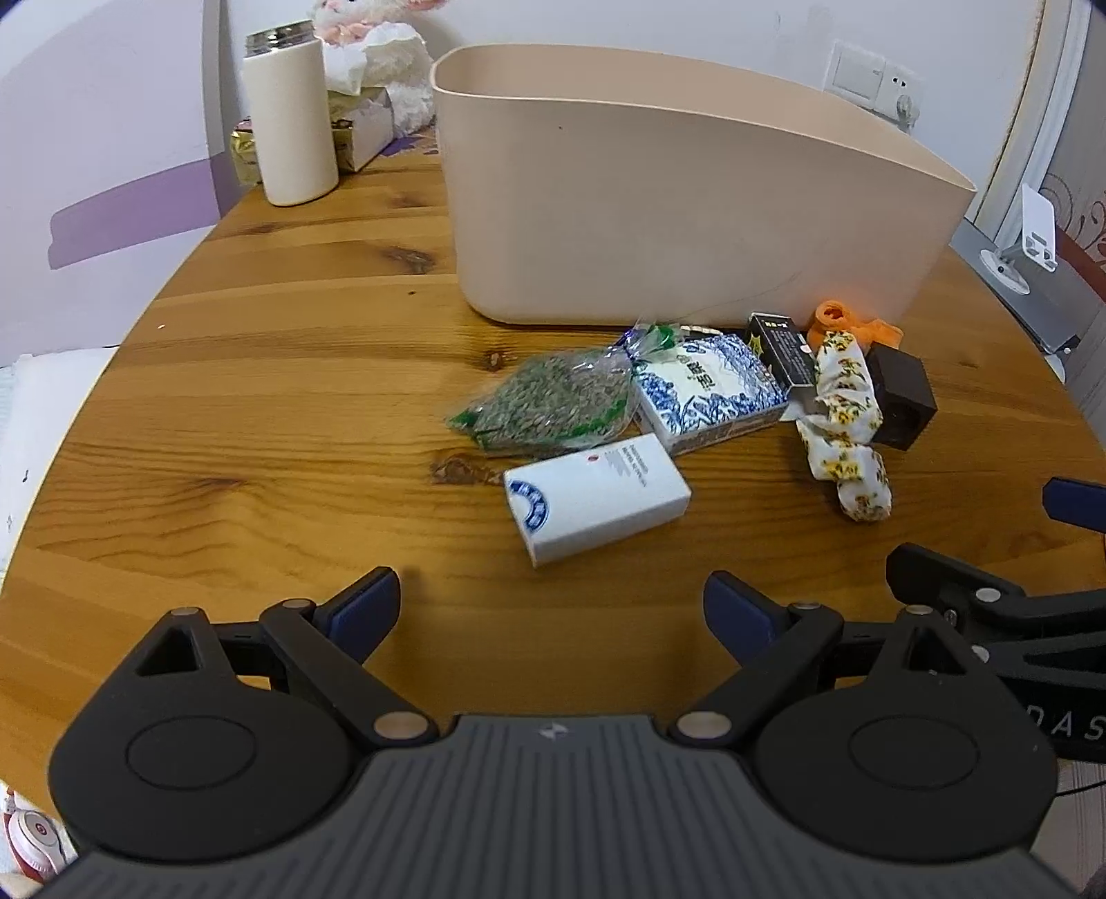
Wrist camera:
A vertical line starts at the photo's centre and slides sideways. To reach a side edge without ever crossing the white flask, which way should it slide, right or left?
Right.
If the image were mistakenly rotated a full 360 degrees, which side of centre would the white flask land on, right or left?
Left.
